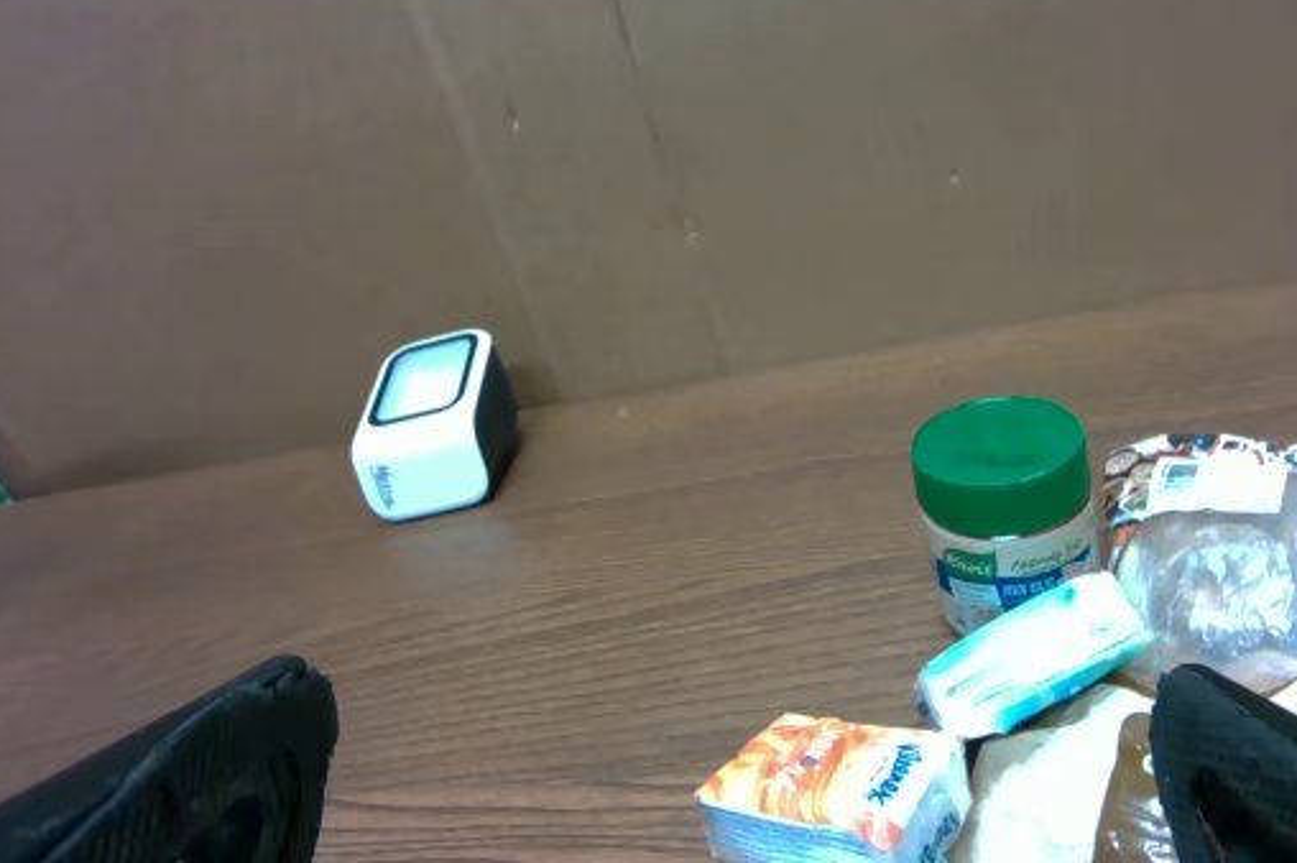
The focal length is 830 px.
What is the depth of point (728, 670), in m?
0.361
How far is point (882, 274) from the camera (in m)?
0.601
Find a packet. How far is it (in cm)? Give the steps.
Position in the image: (836, 790)
Opposite edges: (700, 788), (966, 788)
Span in the image = 966 − 700 = 266 px
Real span ≈ 8.4 cm
Distance = focal length × real span / span in the image = 830 × 8.4 / 266 = 26.2 cm
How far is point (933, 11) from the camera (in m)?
0.515
